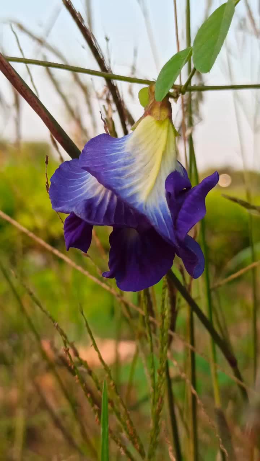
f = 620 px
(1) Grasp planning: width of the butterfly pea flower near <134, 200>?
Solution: 4.1 cm.
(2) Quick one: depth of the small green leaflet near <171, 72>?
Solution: 16.0 cm.
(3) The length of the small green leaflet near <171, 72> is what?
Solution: 1.6 cm.
